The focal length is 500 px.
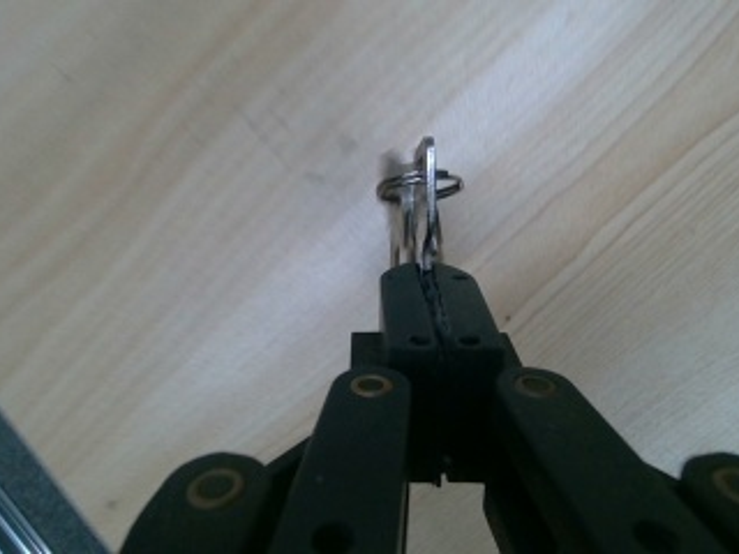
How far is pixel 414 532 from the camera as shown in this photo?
0.170 meters

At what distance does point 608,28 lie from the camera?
16.6 centimetres

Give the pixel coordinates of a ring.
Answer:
(419, 192)

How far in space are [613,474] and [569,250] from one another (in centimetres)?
12.1

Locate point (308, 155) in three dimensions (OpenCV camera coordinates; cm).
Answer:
(-2.2, -4.3, 17.8)

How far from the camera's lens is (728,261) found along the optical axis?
0.160 metres

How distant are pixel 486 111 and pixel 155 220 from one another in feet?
0.409

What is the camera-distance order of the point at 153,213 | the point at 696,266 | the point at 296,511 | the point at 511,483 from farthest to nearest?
the point at 153,213 > the point at 696,266 > the point at 511,483 > the point at 296,511

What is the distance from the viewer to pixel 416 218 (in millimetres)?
162

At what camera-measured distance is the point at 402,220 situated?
0.532 ft

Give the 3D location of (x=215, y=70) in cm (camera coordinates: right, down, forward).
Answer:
(-5.6, -7.6, 18.3)

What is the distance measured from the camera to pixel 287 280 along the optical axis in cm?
17.9

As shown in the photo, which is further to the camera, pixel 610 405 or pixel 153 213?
pixel 153 213

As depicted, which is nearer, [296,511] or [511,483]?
[296,511]

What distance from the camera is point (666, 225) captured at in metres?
0.163

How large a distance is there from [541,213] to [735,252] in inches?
2.45

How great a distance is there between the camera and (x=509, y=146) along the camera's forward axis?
6.66 inches

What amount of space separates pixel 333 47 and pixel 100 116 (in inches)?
3.62
